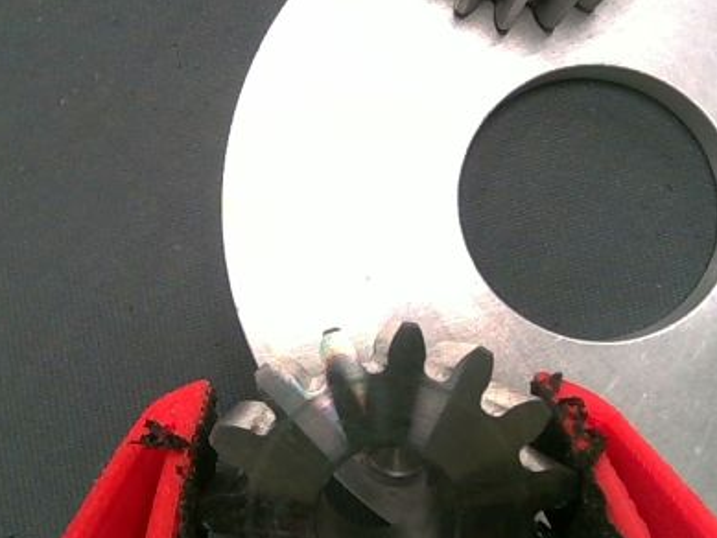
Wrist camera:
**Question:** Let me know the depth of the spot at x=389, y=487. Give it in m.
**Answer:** 0.09 meters

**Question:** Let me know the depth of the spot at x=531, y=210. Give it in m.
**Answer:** 0.14 meters

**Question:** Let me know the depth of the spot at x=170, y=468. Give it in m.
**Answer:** 0.08 meters

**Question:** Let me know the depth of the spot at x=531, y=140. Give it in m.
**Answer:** 0.14 meters

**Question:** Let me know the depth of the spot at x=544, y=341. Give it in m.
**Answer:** 0.13 meters

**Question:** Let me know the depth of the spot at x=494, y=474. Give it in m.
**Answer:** 0.08 meters

